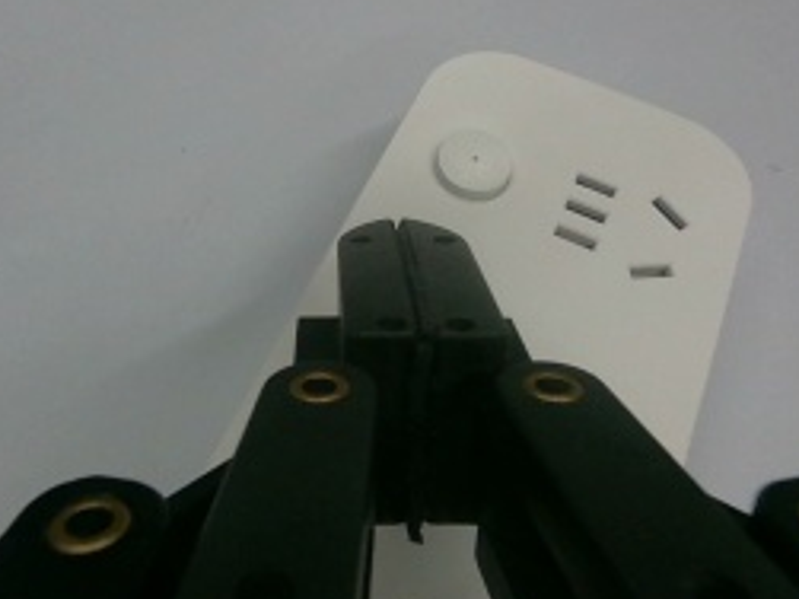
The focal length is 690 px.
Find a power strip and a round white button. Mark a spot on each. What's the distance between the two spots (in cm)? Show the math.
Power strip: at (587, 189), depth ~ 13.4 cm
Round white button: at (472, 154), depth ~ 13.5 cm
Gap in the image plane ~ 2.3 cm
Depth gap = 13.5 - 13.4 = 0.1 cm
Total distance = sqrt(gap in the image plane**2 + depth gap**2) = sqrt(2.3**2 + 0.1**2) = 2.3 cm
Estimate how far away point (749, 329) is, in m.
0.157
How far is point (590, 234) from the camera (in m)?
0.130
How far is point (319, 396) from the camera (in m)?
0.075
